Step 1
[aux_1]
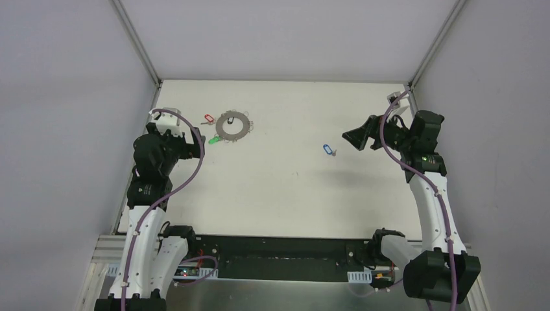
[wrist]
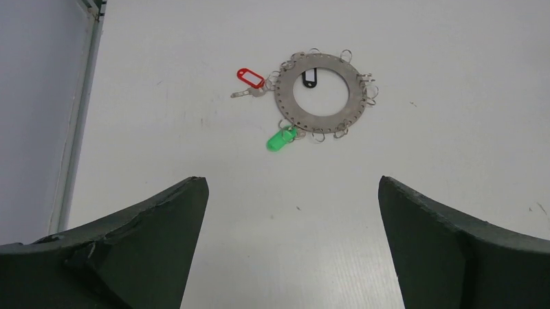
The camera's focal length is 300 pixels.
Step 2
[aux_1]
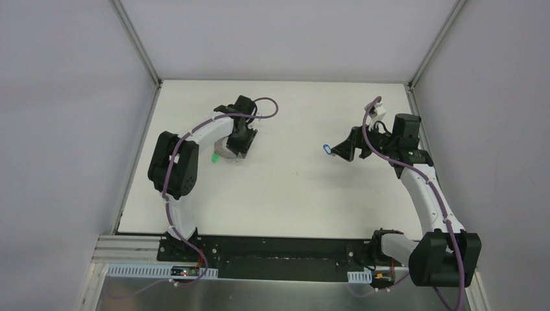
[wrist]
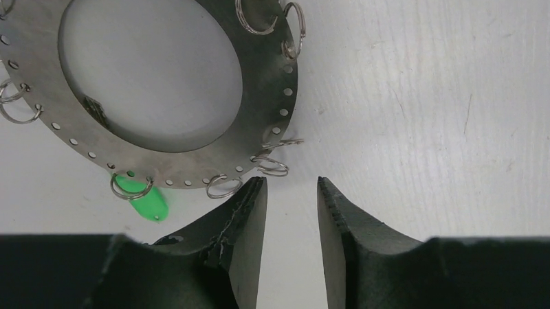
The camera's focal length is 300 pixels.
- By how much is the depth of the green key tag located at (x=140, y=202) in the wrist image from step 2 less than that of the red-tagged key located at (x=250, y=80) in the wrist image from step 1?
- 26.3 centimetres
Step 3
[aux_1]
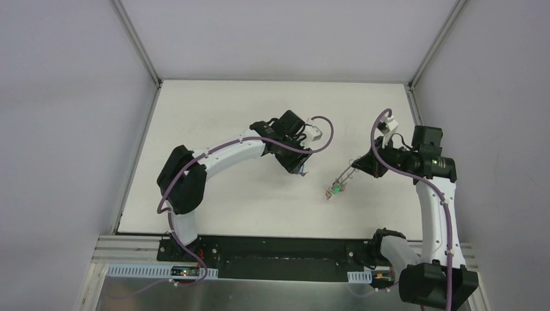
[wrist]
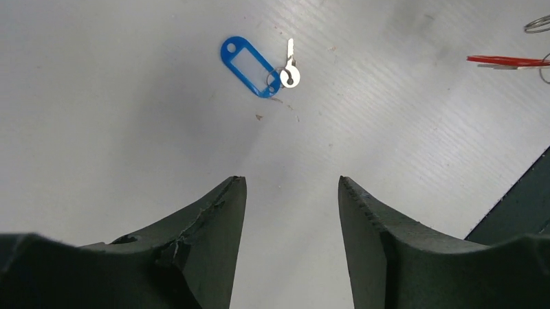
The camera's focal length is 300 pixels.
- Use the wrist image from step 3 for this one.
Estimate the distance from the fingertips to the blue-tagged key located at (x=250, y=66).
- about 10.1 centimetres
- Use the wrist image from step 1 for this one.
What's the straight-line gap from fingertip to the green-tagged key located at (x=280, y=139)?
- about 27.9 centimetres
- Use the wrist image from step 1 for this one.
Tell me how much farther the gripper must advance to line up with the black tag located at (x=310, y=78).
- about 30.0 centimetres
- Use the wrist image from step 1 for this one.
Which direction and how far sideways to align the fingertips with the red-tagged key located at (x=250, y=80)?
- 6.8 centimetres left
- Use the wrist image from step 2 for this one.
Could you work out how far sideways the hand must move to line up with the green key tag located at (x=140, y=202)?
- 10.6 centimetres left
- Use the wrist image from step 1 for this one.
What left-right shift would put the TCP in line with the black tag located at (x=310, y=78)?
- 2.5 centimetres right
